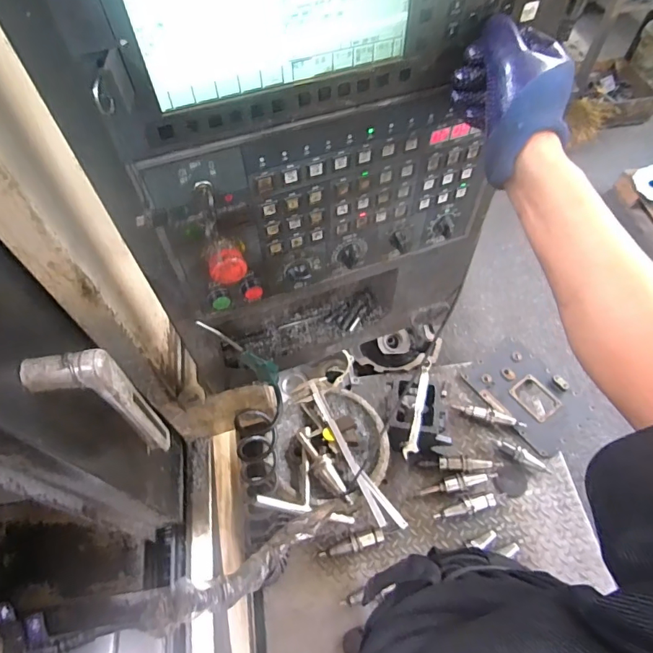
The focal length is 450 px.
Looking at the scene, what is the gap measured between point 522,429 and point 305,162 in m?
1.24

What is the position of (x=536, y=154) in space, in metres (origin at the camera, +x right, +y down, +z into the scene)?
(0.169, -0.139, 0.361)

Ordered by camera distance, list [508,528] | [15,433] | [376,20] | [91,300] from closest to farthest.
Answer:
[376,20], [15,433], [91,300], [508,528]

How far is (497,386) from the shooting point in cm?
146.0

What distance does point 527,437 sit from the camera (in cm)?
138.0

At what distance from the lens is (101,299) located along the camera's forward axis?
0.53 m

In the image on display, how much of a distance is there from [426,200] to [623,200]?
6.544 ft

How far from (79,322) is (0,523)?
3.671ft

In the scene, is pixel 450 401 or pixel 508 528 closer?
pixel 508 528

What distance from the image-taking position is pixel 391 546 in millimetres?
1279

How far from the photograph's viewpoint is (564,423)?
139.7 centimetres

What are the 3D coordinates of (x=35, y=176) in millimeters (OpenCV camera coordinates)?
(-275, -142, 424)

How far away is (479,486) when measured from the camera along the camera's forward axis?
1317 mm

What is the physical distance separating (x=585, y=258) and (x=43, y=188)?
0.49m

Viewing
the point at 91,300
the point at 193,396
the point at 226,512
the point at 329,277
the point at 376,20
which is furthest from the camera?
the point at 226,512

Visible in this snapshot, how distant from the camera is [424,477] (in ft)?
4.41

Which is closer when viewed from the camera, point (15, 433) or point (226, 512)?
point (15, 433)

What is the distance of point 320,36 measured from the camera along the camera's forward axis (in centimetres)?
35.2

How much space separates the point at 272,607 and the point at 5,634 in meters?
0.98

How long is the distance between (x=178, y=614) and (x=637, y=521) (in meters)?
0.52

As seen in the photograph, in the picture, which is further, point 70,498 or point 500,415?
point 500,415

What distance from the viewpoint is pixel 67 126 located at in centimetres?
34.5

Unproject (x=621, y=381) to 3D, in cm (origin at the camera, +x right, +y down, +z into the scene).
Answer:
(23.8, 4.4, 36.2)
